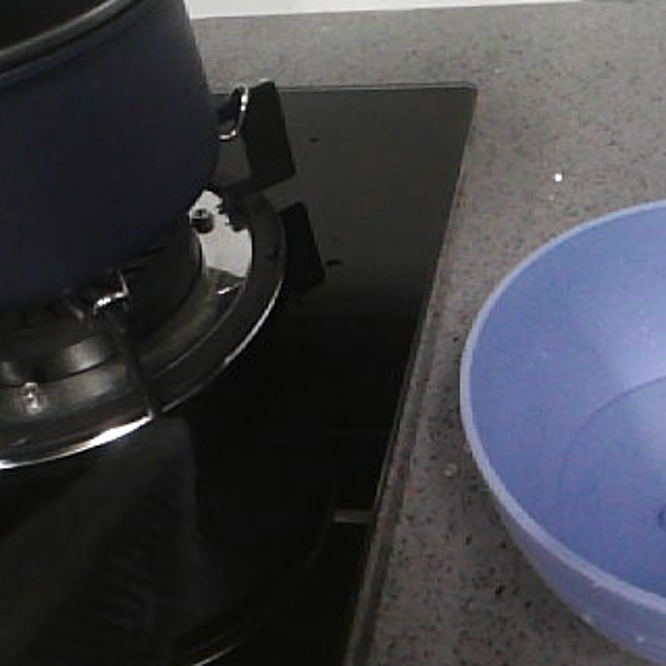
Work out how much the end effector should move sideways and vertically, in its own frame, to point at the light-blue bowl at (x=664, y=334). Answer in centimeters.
right by 6.9 centimeters; down by 8.8 centimeters
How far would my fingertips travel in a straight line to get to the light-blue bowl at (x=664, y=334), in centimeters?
23.2 centimeters
